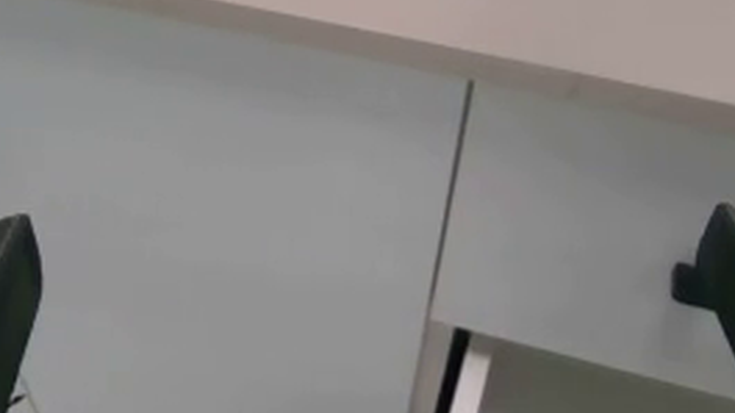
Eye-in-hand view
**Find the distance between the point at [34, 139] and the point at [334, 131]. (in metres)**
0.225 m

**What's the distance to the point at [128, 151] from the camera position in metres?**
0.602 m

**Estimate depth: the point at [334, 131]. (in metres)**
0.543 m

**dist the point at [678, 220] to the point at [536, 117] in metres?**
0.105 m

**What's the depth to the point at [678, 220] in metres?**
0.525 m

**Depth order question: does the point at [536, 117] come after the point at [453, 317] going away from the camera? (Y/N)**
N

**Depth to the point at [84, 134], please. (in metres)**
0.602 m

